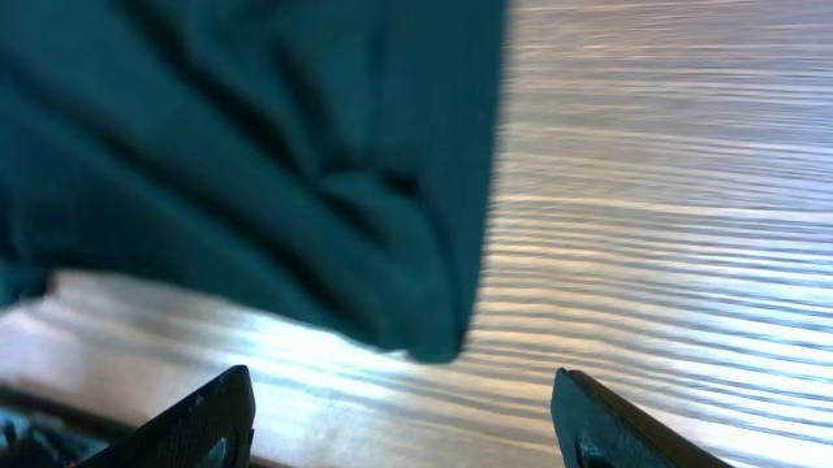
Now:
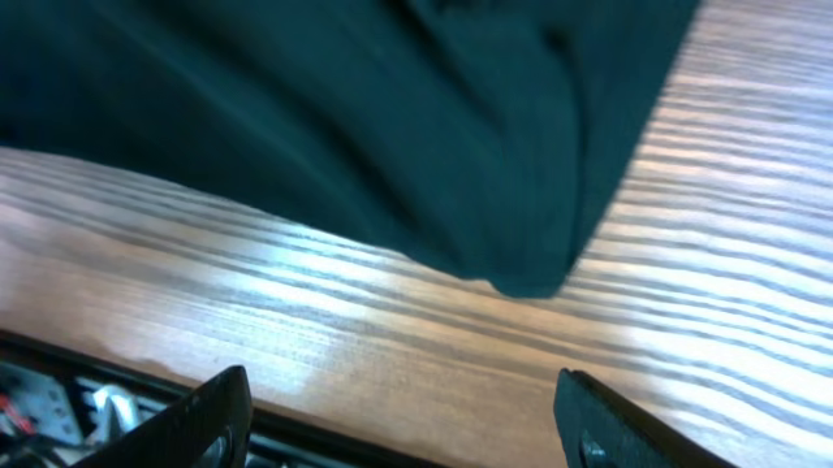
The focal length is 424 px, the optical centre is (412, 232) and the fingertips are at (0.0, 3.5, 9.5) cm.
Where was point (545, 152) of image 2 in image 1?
[420, 256]
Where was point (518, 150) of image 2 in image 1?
[400, 256]
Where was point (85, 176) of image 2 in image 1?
[121, 286]
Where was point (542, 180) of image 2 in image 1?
[423, 275]
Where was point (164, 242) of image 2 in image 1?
[183, 334]
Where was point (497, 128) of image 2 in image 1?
[381, 244]
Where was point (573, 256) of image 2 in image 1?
[462, 329]
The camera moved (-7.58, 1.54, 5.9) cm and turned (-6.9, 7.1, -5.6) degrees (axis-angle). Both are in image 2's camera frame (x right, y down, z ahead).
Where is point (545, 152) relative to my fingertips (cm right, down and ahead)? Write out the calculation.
Match in image 1: (420, 256)
Lens distortion: small
Corrected for the turn = (420, 256) rotated by (6.9, -7.1, 5.6) degrees = (367, 203)
Parallax in x = 367 - 545 = -178 px
Pixels from centre = 367 - 412 = -45 px
Depth = (focal length · move right - pixels from centre · move ahead) / parallax = (424 · (-7.58) - (-45) · 5.9) / (-178) = (-3213.92 - (-265.5)) / (-178) = -2948.42 / (-178) = 16.6 cm
Right of the camera = (x - centre x) · depth / focal length = (545 - 412) · 16.6 / 424 = 5.2 cm
Down from the camera = (y - centre y) · depth / focal length = (152 - 232) · 16.6 / 424 = -3.1 cm
From the fingertips = (right, down, depth) - fingertips = (5.2, -3.1, 16.6) - (0.0, 3.5, 9.5) = (5.2, -6.6, 7.1) cm
Between the fingers? no
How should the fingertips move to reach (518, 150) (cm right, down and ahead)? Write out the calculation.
Match in image 1: (400, 256)
Lens distortion: small
Corrected for the turn = (400, 256) rotated by (6.9, -7.1, 5.6) degrees = (347, 201)
Parallax in x = 347 - 518 = -171 px
Pixels from centre = 347 - 412 = -65 px
Depth = (focal length · move right - pixels from centre · move ahead) / parallax = (424 · (-7.58) - (-65) · 5.9) / (-171) = (-3213.92 - (-383.5)) / (-171) = -2830.42 / (-171) = 16.6 cm
Right of the camera = (x - centre x) · depth / focal length = (518 - 412) · 16.6 / 424 = 4.2 cm
Down from the camera = (y - centre y) · depth / focal length = (150 - 232) · 16.6 / 424 = -3.2 cm
From the fingertips = (right, down, depth) - fingertips = (4.2, -3.2, 16.6) - (0.0, 3.5, 9.5) = (4.2, -6.7, 7.1) cm
Between the fingers? no
